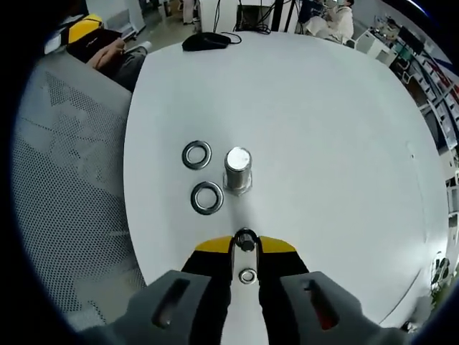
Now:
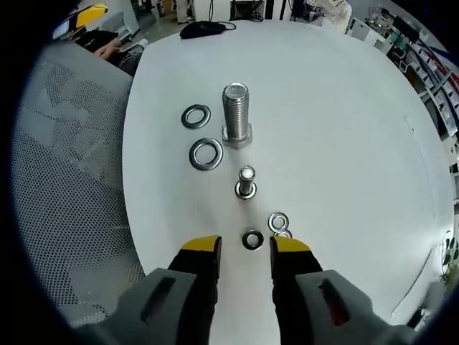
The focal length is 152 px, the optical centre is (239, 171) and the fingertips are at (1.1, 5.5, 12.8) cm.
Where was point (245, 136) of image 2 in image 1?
[245, 186]
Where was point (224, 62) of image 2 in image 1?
[227, 86]
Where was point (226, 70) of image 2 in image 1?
[230, 94]
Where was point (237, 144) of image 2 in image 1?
[238, 193]
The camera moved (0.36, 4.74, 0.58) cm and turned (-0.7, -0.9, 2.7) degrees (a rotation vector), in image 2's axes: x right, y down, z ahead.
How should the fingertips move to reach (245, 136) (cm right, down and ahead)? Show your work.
Match in image 1: (245, 186)
Lens distortion: small
With the camera's turn undone = (245, 186) rotated by (0.7, 0.9, -2.7) degrees = (248, 184)
Shift in y = 184 - 136 = 48 px
Pixels from centre = 184 - 171 = 13 px
Depth = (focal length · move down - pixels from centre · move ahead) / shift = (152 · 4.74 - 13 · 0.58) / 48 = (720.48 - 7.54) / 48 = 712.94 / 48 = 14.9 cm
Right of the camera = (x - centre x) · depth / focal length = (245 - 239) · 14.9 / 152 = 0.6 cm
Down from the camera = (y - centre y) · depth / focal length = (136 - 171) · 14.9 / 152 = -3.4 cm
From the fingertips = (right, down, depth) - fingertips = (0.6, -3.4, 14.9) - (1.1, 5.5, 12.8) = (-0.5, -8.9, 2.1) cm
If I closed now, would that point be between the fingertips? no
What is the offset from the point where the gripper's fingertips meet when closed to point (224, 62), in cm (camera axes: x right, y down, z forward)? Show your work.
Match in image 1: (227, 86)
Lens distortion: too large to triangulate
Depth by eye ≈ 20.4 cm
Right of the camera ≈ -2.5 cm
Down from the camera ≈ -18.0 cm
From the fingertips = (right, down, depth) - fingertips = (-2.5, -18.0, 20.4) - (1.1, 5.5, 12.8) = (-3.6, -23.5, 7.6) cm
If I closed now, would that point be between the fingertips? no
